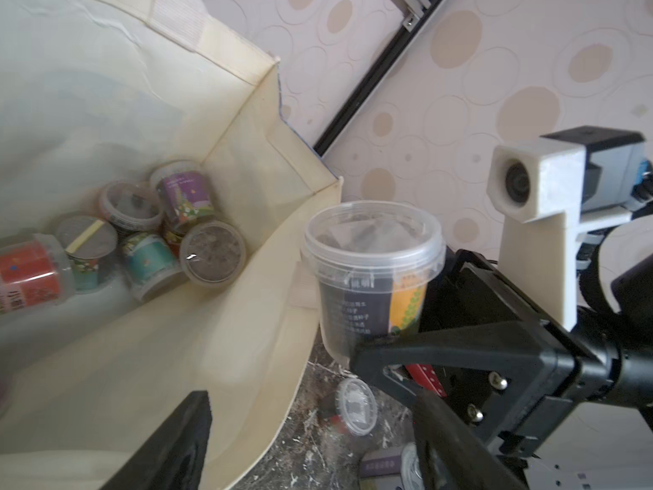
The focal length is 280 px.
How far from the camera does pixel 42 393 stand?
0.260 meters

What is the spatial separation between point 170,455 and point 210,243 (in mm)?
305

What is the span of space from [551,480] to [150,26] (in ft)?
2.154

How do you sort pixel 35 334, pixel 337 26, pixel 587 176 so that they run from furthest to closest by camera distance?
1. pixel 337 26
2. pixel 35 334
3. pixel 587 176

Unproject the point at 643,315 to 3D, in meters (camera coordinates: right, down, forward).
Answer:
(0.172, 0.036, 0.164)

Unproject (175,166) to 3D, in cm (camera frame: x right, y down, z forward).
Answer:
(-18.4, -8.9, 33.3)

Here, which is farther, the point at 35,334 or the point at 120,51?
the point at 35,334

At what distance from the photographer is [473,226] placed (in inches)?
27.80

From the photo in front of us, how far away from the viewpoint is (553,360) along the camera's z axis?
0.396ft

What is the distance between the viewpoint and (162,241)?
1.153ft

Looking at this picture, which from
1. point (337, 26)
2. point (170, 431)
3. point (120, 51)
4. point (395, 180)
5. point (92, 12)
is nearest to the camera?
point (170, 431)

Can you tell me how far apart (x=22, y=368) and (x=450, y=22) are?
2.957 ft

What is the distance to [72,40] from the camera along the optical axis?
0.183 metres

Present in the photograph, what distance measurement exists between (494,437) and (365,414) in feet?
1.020

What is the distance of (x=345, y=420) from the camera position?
388 millimetres

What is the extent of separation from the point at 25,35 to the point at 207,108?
0.429ft

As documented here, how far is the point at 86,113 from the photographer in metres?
0.230

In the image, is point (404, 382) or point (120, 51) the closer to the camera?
point (404, 382)

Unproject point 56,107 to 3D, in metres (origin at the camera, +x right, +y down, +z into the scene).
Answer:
(-0.215, -0.102, 0.212)

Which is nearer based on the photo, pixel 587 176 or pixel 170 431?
pixel 170 431

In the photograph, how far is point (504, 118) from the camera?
63.1 centimetres

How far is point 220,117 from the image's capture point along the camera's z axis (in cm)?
29.2

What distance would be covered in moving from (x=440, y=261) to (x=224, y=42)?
239mm
